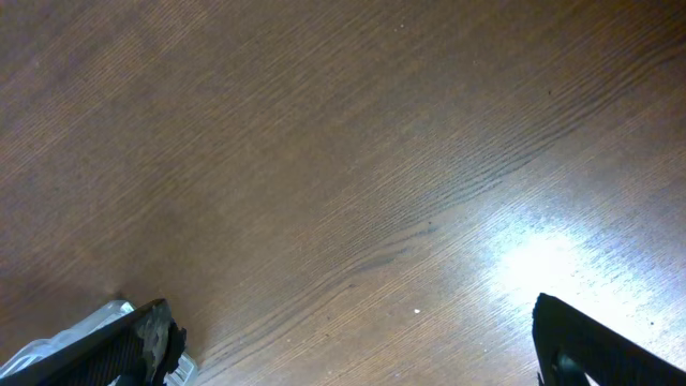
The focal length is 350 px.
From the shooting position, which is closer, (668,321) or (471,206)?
(471,206)

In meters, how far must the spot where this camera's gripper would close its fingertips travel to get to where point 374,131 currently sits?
0.24

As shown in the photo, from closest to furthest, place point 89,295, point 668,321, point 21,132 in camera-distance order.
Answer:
point 21,132 → point 89,295 → point 668,321

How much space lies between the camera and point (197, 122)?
0.31 metres

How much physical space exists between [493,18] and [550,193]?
0.17 metres

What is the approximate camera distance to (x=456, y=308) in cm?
34.8

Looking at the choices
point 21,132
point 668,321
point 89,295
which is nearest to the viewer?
point 21,132

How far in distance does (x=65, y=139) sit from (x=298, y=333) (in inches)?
11.16

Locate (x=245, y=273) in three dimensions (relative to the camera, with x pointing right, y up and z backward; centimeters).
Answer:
(-9.1, -8.0, -33.7)

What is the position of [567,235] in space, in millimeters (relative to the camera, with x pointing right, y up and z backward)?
(224, -43, -340)

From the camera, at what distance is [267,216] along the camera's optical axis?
328mm

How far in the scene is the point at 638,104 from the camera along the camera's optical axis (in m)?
0.32

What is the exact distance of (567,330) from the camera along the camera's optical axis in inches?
2.91

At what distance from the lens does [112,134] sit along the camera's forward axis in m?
0.31

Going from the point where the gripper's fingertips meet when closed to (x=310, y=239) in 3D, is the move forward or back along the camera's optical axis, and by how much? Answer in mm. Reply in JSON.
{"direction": "forward", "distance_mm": 238}

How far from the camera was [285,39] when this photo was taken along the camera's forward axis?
1.002 ft

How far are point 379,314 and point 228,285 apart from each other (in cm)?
15.2

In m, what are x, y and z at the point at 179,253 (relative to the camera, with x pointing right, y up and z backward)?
(-0.154, -0.059, -0.332)

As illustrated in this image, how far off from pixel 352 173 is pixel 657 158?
0.964 feet

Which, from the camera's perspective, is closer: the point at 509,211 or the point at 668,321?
the point at 509,211

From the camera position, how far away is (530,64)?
31.4 cm

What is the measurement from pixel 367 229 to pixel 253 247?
0.11m

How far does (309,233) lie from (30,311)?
0.28 m

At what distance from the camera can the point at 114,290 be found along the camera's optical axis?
1.101ft

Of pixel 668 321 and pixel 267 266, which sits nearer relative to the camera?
pixel 267 266

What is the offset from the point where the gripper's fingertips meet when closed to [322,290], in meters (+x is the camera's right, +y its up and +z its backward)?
(-0.017, -0.062, -0.246)

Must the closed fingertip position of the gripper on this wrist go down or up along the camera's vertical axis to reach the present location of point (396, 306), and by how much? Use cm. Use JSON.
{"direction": "down", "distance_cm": 7.9}
